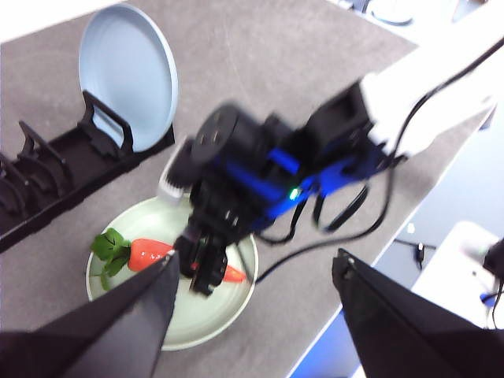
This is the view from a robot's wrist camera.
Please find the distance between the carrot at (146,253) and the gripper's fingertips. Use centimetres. 31.8 centimetres
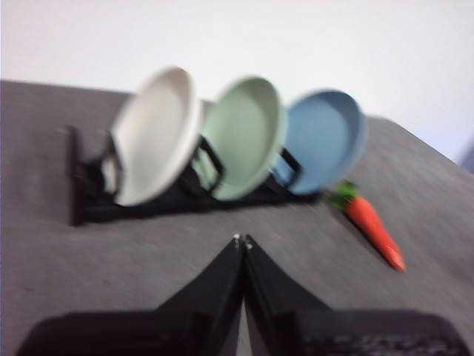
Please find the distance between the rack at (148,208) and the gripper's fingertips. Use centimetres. 34.7 centimetres
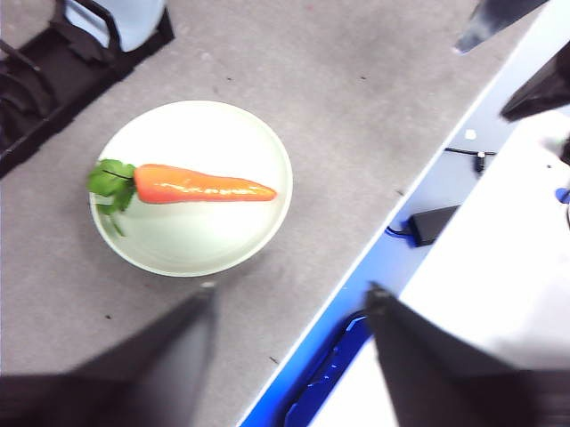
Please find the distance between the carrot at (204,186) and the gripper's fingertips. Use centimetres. 29.4 centimetres
